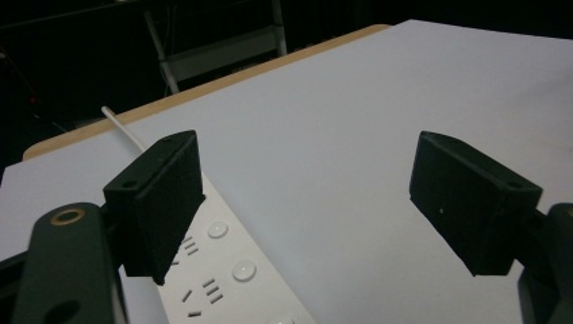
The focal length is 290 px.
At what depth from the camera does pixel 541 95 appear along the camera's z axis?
36.4 centimetres

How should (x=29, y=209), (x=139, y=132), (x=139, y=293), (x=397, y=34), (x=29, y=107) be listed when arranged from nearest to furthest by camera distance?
(x=139, y=293) < (x=29, y=209) < (x=139, y=132) < (x=397, y=34) < (x=29, y=107)

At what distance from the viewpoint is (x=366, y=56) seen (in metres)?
0.553

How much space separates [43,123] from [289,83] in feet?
5.515

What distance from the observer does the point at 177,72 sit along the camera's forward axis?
1693 mm

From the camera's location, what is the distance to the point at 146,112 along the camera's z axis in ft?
1.635

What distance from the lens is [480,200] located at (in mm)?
77

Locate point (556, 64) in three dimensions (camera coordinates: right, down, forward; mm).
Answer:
(396, -144, 428)

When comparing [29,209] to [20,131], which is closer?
[29,209]

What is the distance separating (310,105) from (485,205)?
1.176ft

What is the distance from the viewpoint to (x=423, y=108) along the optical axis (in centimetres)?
37.6

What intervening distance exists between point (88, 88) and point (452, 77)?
175.3 centimetres

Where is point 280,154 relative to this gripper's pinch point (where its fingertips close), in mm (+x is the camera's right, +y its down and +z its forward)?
(-12, -4, 229)

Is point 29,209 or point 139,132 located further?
point 139,132

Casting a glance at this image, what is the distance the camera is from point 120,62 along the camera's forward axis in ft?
5.122

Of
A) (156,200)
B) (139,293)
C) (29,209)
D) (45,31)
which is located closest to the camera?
(156,200)

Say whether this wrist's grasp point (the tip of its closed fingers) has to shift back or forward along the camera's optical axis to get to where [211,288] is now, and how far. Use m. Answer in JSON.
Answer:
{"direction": "forward", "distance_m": 0.075}

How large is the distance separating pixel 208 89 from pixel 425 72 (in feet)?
1.226

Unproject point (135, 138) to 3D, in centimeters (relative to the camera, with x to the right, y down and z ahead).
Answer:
(-19.8, -3.1, 38.4)

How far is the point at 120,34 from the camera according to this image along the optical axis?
1.499m

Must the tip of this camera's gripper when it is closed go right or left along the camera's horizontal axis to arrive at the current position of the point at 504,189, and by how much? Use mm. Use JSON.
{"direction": "right", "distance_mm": 48}

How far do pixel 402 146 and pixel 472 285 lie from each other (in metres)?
0.161

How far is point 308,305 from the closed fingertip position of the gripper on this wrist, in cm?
13.5

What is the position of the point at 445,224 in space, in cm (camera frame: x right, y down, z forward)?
(4.9, 2.0, 9.1)

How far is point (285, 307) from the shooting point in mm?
168

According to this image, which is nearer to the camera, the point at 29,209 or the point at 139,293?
the point at 139,293

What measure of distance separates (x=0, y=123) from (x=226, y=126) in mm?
1723
